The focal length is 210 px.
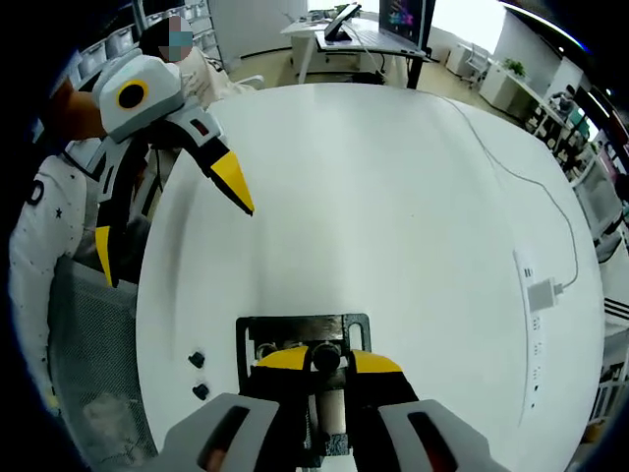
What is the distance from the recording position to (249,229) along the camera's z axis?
0.245 m

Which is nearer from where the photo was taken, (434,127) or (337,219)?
(337,219)

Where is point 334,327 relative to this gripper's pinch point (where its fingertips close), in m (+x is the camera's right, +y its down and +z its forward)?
(0.005, 0.002, 0.035)

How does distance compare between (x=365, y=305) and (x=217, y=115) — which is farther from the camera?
(x=217, y=115)

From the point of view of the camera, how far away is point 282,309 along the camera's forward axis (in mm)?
210

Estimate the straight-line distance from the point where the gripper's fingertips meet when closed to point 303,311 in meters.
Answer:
0.087

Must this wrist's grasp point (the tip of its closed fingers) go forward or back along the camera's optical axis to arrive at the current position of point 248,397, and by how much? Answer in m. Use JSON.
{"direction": "back", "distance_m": 0.069}

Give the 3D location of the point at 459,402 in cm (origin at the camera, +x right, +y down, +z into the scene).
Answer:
(16.4, 18.4, 15.9)

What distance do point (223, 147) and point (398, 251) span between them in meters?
0.206

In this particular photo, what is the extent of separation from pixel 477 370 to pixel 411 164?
0.995ft

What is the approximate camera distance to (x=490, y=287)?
20.9cm

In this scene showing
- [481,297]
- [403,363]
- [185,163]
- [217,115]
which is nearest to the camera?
[403,363]

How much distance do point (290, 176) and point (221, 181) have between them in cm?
15.3

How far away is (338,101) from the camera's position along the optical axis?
0.348 meters

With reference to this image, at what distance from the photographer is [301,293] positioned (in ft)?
0.708

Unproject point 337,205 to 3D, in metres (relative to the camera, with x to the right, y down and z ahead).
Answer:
(0.018, -0.055, 0.254)

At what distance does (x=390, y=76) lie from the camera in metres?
1.387

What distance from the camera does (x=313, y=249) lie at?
0.234 m

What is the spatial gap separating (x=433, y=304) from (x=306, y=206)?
19.2 cm

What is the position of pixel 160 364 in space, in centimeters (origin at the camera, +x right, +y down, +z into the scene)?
(-21.2, 15.0, 17.9)

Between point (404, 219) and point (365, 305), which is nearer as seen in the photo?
point (365, 305)

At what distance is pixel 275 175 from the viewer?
10.81 inches

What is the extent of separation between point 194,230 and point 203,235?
21 millimetres

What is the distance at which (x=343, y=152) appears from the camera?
0.288 m

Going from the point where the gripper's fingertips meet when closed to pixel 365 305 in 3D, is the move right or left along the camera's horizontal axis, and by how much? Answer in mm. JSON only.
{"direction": "right", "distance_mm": 39}

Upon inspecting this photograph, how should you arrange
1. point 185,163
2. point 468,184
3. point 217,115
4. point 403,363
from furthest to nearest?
point 217,115, point 185,163, point 468,184, point 403,363

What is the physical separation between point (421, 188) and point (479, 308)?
0.181 metres
